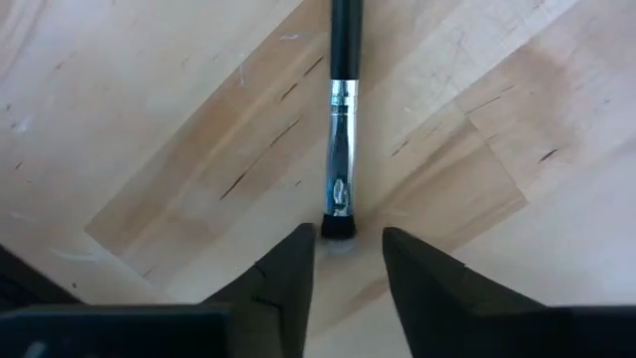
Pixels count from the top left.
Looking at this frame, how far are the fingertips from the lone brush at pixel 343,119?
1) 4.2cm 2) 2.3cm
1
